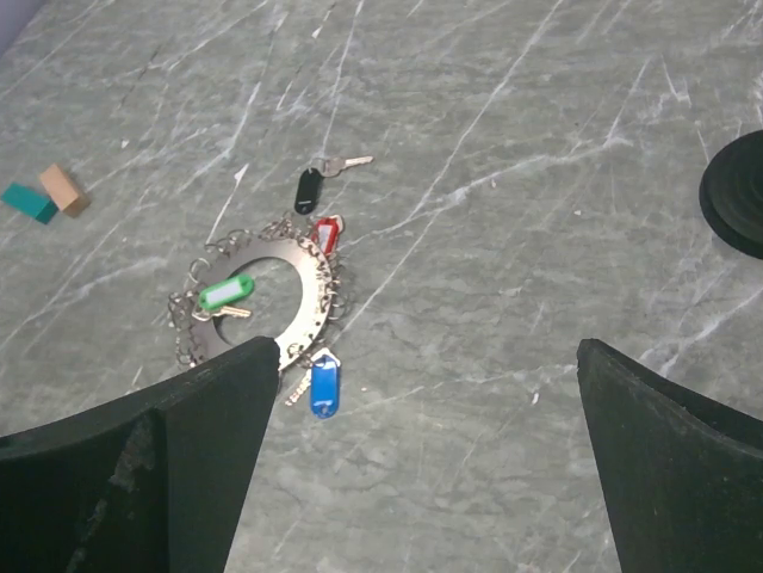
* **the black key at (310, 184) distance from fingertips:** 14.9 in
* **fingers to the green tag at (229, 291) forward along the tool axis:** 8.1 in
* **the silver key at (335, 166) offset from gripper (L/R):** left 3.9 in
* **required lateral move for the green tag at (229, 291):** left
